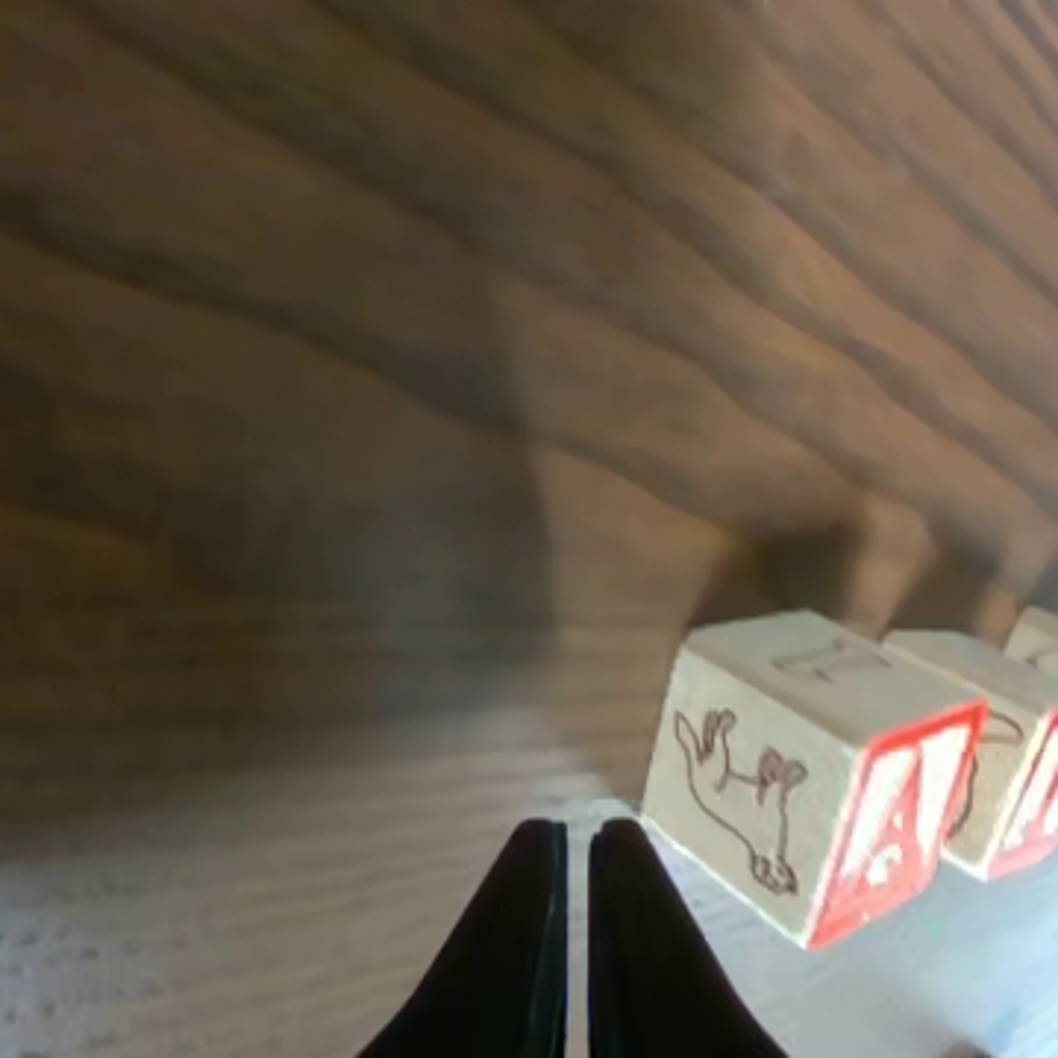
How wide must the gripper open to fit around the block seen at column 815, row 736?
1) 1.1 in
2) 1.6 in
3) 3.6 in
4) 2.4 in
2)
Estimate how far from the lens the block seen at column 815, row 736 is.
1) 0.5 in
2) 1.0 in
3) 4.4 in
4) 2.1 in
3)
